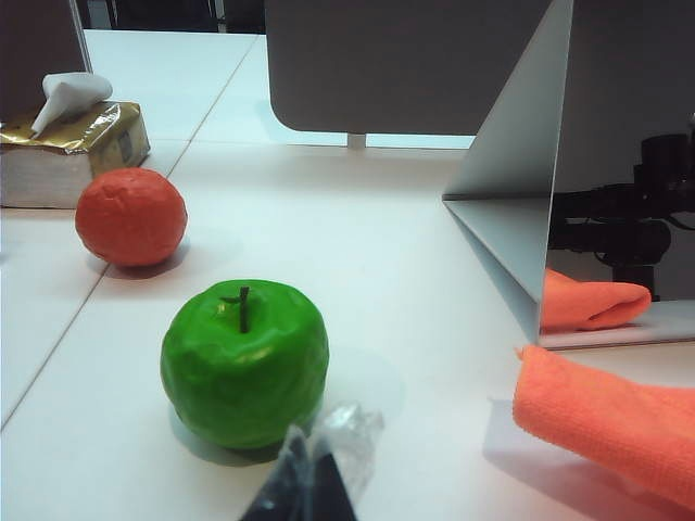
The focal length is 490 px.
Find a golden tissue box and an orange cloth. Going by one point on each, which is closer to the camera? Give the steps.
Golden tissue box: at (47, 170), depth ≈ 42.9 cm
Orange cloth: at (576, 304), depth ≈ 30.3 cm
Depths: 30.3 < 42.9
Closer to the camera: orange cloth
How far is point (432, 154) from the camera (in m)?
0.603
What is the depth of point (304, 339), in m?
0.229
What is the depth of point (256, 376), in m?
0.214
